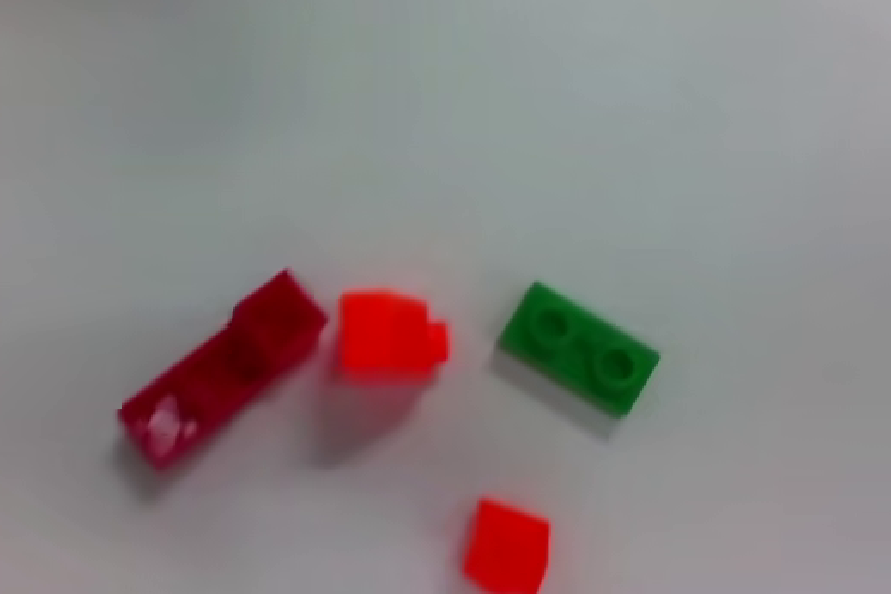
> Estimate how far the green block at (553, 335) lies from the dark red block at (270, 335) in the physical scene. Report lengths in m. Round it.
0.06m
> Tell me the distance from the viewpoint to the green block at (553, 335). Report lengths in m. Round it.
0.23m
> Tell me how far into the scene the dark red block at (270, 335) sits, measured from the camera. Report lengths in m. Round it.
0.23m
